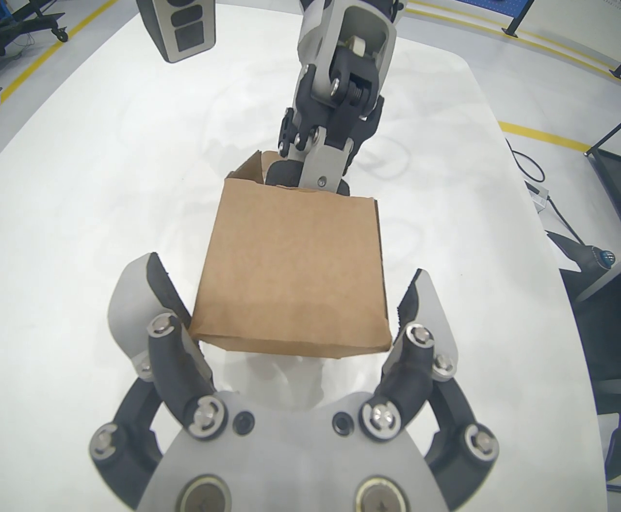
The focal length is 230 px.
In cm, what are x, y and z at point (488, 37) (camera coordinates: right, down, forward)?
(173.4, -202.0, 185.5)

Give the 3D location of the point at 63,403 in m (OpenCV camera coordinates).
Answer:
(-0.147, 0.090, 0.132)

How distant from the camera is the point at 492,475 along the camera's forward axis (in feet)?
0.455

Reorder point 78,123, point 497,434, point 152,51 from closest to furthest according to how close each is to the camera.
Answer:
1. point 497,434
2. point 78,123
3. point 152,51

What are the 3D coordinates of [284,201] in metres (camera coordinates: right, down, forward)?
(-0.006, -0.029, 0.116)

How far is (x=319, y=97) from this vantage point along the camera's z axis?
0.115m

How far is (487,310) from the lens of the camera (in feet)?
0.632

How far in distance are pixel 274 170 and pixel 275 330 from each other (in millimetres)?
98

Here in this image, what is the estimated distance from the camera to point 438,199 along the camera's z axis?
24.2 centimetres

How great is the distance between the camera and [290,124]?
5.99 inches

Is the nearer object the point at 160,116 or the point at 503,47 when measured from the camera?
the point at 160,116

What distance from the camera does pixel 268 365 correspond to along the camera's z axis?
157 millimetres

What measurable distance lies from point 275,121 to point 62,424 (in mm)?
315

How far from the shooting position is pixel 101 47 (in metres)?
0.301

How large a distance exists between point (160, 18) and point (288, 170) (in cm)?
9.8

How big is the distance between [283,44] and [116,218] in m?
0.356

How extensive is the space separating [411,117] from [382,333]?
32.5cm

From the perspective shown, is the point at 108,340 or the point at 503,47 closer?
the point at 108,340

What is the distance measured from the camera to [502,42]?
1837 millimetres

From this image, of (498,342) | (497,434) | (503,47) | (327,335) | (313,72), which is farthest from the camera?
(503,47)

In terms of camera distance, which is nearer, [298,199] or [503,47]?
[298,199]

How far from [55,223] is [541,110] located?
245.8cm

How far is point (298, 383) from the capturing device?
155 millimetres
